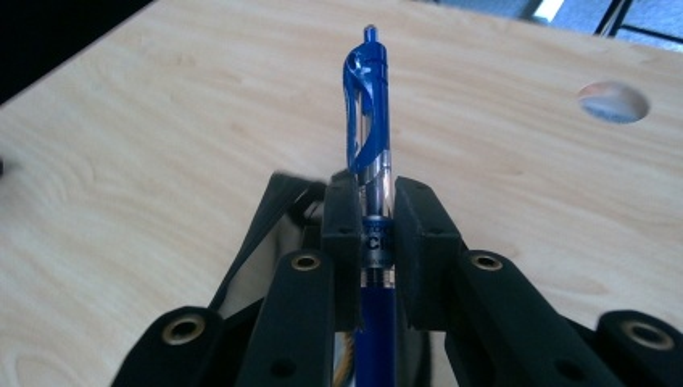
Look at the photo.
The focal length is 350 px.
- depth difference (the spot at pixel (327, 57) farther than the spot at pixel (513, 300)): 301 mm
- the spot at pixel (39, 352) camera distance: 229 mm
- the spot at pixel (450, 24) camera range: 367 mm
